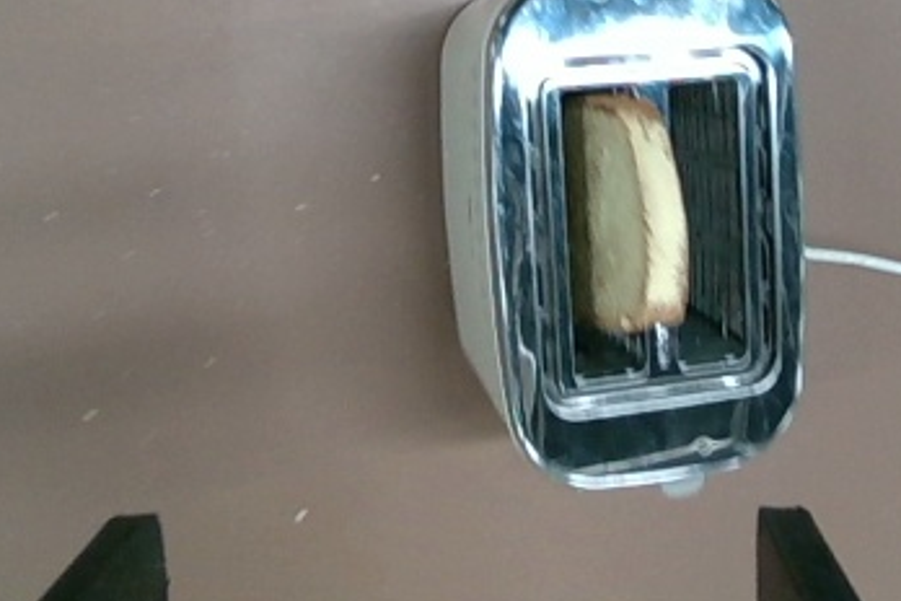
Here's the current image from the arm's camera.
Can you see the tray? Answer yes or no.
no
Find a toaster. Give the pixel, then the depth in inches.
(503, 226), 17.9 inches
